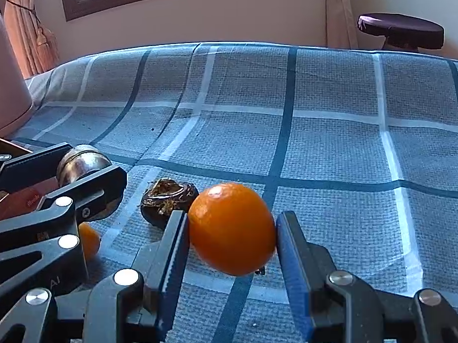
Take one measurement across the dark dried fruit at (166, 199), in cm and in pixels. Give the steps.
Real span ≈ 3.6 cm
Opposite edges: (149, 223), (180, 182)
Apparent span = √((180 - 149)² + (223 - 182)²) = 51 px
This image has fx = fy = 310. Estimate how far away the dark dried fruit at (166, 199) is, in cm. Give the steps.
Depth = focal length · real span / apparent span = 310 · 3.6 / 51 = 21.9 cm
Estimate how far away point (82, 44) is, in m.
1.09
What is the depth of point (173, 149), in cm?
29.6
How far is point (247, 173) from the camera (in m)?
0.26
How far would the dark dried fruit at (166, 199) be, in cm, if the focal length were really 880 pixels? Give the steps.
Depth = focal length · real span / apparent span = 880 · 3.6 / 51 = 62.1 cm
